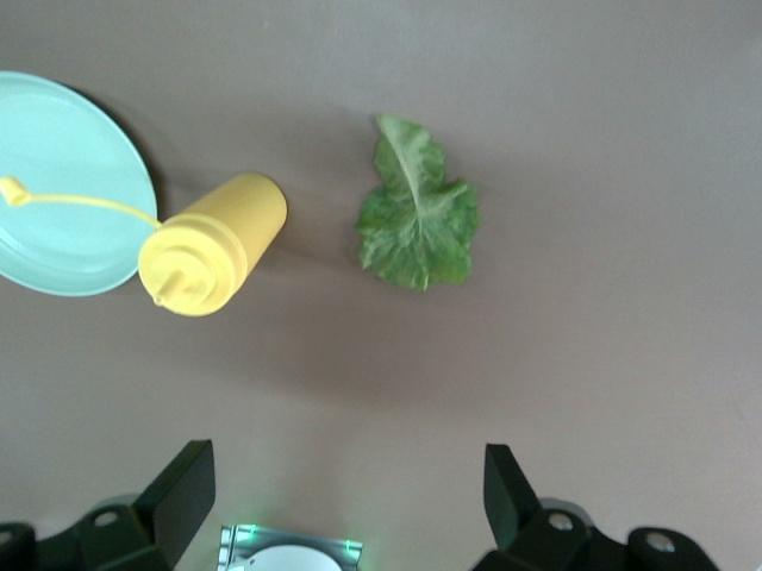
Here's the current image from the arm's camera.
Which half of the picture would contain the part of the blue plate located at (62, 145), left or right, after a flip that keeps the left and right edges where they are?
left
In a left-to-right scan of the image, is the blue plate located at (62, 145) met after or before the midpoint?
before
